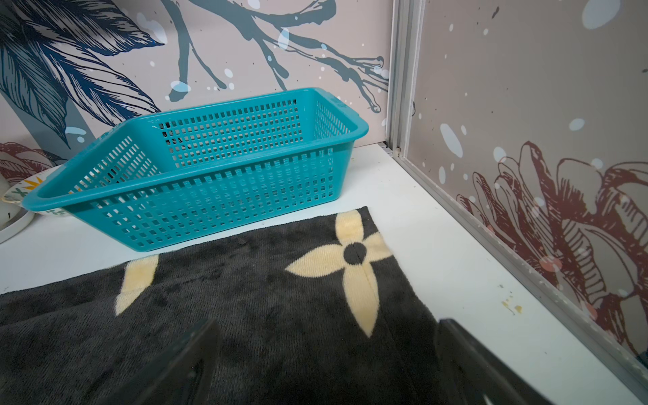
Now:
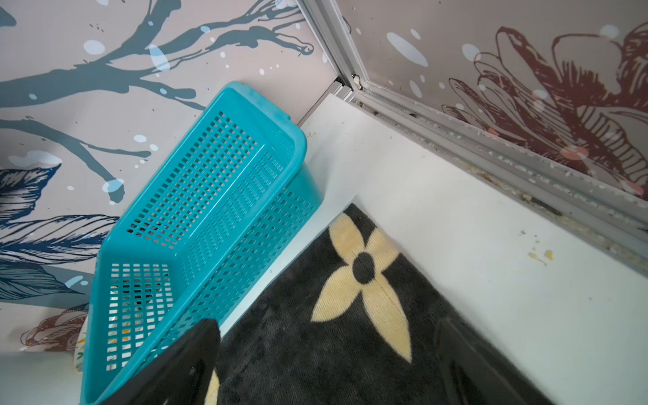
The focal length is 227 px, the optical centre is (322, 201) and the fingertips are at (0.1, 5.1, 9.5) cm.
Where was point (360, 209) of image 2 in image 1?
[370, 214]
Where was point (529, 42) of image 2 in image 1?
[543, 157]
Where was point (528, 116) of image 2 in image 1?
[524, 220]
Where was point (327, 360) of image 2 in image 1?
[284, 305]
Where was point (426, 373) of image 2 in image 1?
[381, 350]
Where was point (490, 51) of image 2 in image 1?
[514, 157]
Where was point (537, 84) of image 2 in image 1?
[539, 193]
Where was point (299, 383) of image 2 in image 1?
[243, 314]
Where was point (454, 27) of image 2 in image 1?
[493, 131]
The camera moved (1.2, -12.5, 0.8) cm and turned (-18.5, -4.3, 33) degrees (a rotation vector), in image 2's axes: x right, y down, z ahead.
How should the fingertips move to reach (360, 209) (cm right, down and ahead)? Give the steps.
Same point in image 1: (370, 214)
Lens distortion: small
Corrected for the turn = (370, 214) rotated by (18.5, 4.3, -33) degrees = (368, 107)
Disparity in y = 107 - 209 = -102 px
Pixels from centre = 107 - 201 = -94 px
Depth = (focal length · move down - pixels from centre · move ahead) / disparity = (227 · (-12.5) - (-94) · 0.8) / (-102) = (-2837.5 - (-75.2)) / (-102) = -2762.3 / (-102) = 27.1 cm
Right of the camera = (x - centre x) · depth / focal length = (360 - 322) · 27.1 / 227 = 4.5 cm
Down from the camera = (y - centre y) · depth / focal length = (209 - 201) · 27.1 / 227 = 1.0 cm
From the fingertips = (right, down, depth) - fingertips = (4.5, 1.0, 27.1) - (0.1, 5.1, 9.5) = (4.4, -4.1, 17.6) cm
Between the fingers? no
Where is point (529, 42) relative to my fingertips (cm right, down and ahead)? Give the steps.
Same point in image 1: (543, 157)
Lens distortion: small
Corrected for the turn = (543, 157) rotated by (18.5, 4.3, -33) degrees = (534, -101)
Disparity in y = -101 - 42 = -143 px
Pixels from centre = -101 - 201 = -302 px
Depth = (focal length · move down - pixels from centre · move ahead) / disparity = (227 · (-12.5) - (-302) · 0.8) / (-143) = (-2837.5 - (-241.6)) / (-143) = -2595.9 / (-143) = 18.2 cm
Right of the camera ≈ 16.6 cm
Down from the camera ≈ -11.9 cm
From the fingertips = (right, down, depth) - fingertips = (16.6, -11.9, 18.2) - (0.1, 5.1, 9.5) = (16.5, -17.0, 8.7) cm
Between the fingers? no
